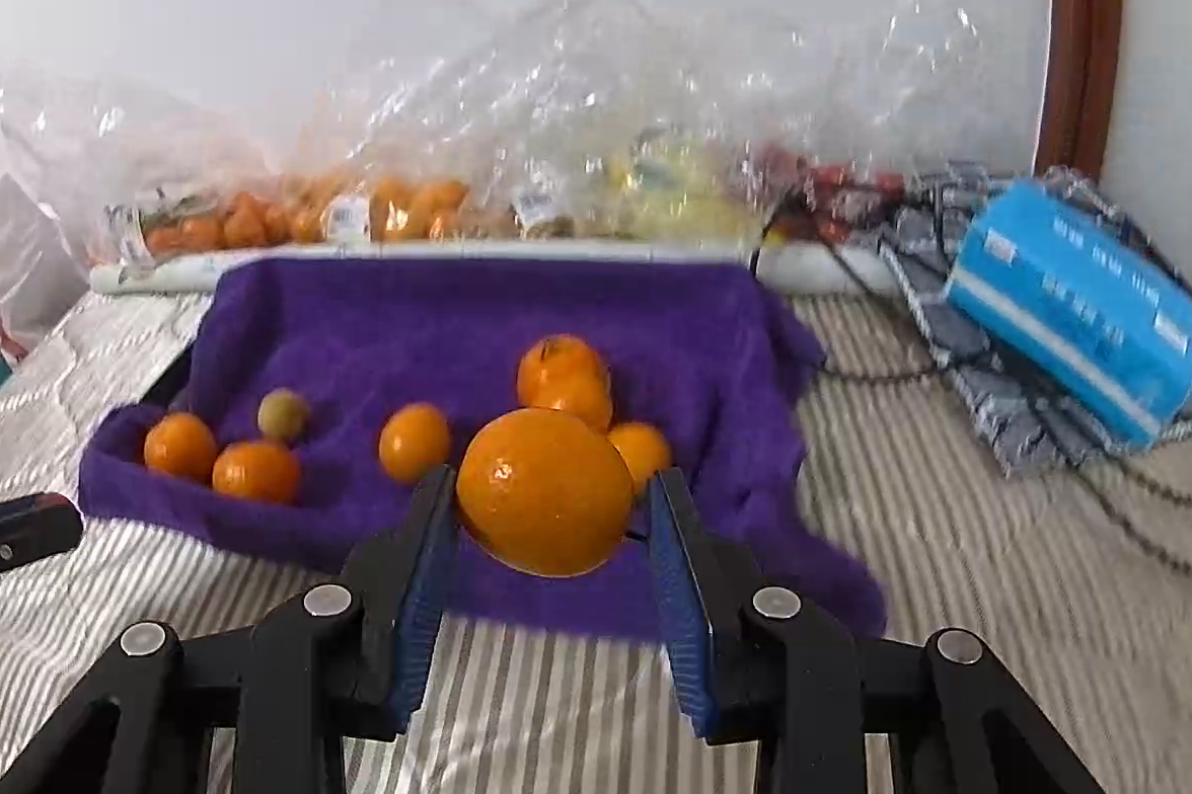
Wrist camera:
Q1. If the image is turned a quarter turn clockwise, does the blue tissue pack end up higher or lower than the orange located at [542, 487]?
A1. Lower.

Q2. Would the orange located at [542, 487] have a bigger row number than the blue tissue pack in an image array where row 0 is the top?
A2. Yes.

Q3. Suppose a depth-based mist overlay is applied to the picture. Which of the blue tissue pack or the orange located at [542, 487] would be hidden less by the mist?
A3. The orange.

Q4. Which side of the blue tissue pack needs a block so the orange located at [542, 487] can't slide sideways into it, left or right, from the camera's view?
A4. Left.

